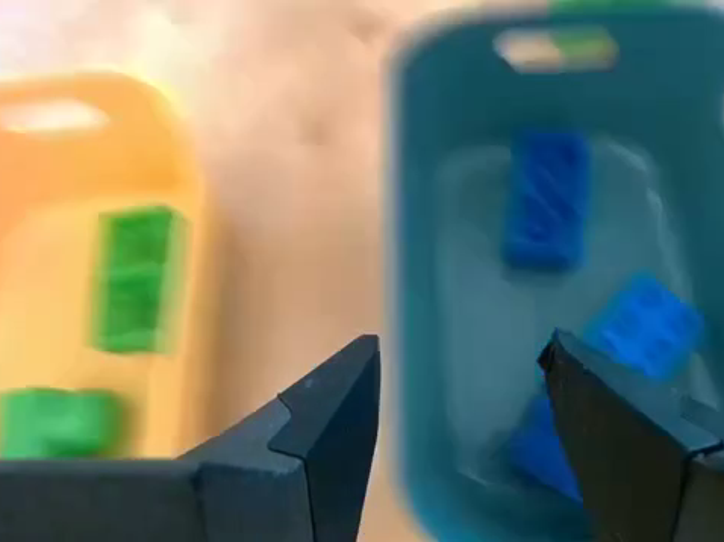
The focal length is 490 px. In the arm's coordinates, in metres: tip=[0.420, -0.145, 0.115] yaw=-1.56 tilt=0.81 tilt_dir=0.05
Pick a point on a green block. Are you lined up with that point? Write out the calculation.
Green block: at (55, 423)
Going straight down, the gripper lands at: (453, 438)
Offset right in the image ~ -0.160 m
Offset up in the image ~ 0.003 m
Image right, in the arm's axes = (cos(yaw), sin(yaw)) = (cos(-1.56), sin(-1.56)) = (0.011, -1.000)
Image up, in the arm's axes = (-sin(yaw), cos(yaw)) = (1.000, 0.011)
Move = offset right * image right + offset up * image up = -0.160 * (0.011, -1.000) + 0.003 * (1.000, 0.011) = (0.001, 0.160) m
Target = tip + move = (0.420, -0.145) + (0.001, 0.160) = (0.421, 0.015) m
Length of the move = sqrt(0.001**2 + 0.160**2) = 0.160 m
Lined up (within 0.02 m)? 0.160 >= 0.02, so no
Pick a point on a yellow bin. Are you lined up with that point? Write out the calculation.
Yellow bin: at (61, 152)
Going straight down, the gripper lands at: (453, 438)
Offset right in the image ~ -0.187 m
Offset up in the image ~ 0.128 m
Image right, in the arm's axes = (cos(yaw), sin(yaw)) = (cos(-1.56), sin(-1.56)) = (0.011, -1.000)
Image up, in the arm's axes = (-sin(yaw), cos(yaw)) = (1.000, 0.011)
Move = offset right * image right + offset up * image up = -0.187 * (0.011, -1.000) + 0.128 * (1.000, 0.011) = (0.126, 0.188) m
Target = tip + move = (0.420, -0.145) + (0.126, 0.188) = (0.546, 0.043) m
Length of the move = sqrt(0.126**2 + 0.188**2) = 0.226 m
Lined up (within 0.02 m)? 0.226 >= 0.02, so no
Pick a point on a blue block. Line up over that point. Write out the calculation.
Blue block: at (550, 176)
Going straight down, the gripper lands at: (453, 438)
Offset right in the image ~ 0.049 m
Offset up in the image ~ 0.113 m
Image right, in the arm's axes = (cos(yaw), sin(yaw)) = (cos(-1.56), sin(-1.56)) = (0.011, -1.000)
Image up, in the arm's axes = (-sin(yaw), cos(yaw)) = (1.000, 0.011)
Move = offset right * image right + offset up * image up = 0.049 * (0.011, -1.000) + 0.113 * (1.000, 0.011) = (0.114, -0.048) m
Target = tip + move = (0.420, -0.145) + (0.114, -0.048) = (0.534, -0.193) m
Length of the move = sqrt(0.114**2 + (-0.048)**2) = 0.124 m
Lined up before moving (within 0.02 m)? 0.124 >= 0.02, so no
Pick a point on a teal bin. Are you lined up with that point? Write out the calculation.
Teal bin: at (674, 221)
Going straight down, the gripper lands at: (453, 438)
Offset right in the image ~ 0.108 m
Offset up in the image ~ 0.095 m
Image right, in the arm's axes = (cos(yaw), sin(yaw)) = (cos(-1.56), sin(-1.56)) = (0.011, -1.000)
Image up, in the arm's axes = (-sin(yaw), cos(yaw)) = (1.000, 0.011)
Move = offset right * image right + offset up * image up = 0.108 * (0.011, -1.000) + 0.095 * (1.000, 0.011) = (0.096, -0.107) m
Target = tip + move = (0.420, -0.145) + (0.096, -0.107) = (0.516, -0.252) m
Length of the move = sqrt(0.096**2 + (-0.107)**2) = 0.144 m
Lined up (within 0.02 m)? 0.144 >= 0.02, so no
